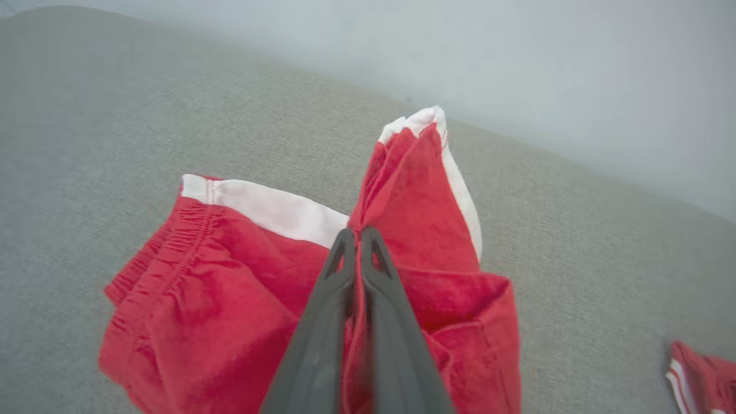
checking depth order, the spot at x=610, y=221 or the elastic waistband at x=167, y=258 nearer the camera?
the elastic waistband at x=167, y=258

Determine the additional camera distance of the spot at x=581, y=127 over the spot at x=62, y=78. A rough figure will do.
12 cm

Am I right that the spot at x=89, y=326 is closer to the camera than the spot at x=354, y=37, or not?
yes

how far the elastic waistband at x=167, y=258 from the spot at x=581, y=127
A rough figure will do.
51 cm

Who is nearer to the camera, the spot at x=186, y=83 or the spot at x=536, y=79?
the spot at x=186, y=83

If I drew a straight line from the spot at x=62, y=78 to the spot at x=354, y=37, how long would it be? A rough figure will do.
35 cm

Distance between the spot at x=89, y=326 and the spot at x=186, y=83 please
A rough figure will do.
24 cm

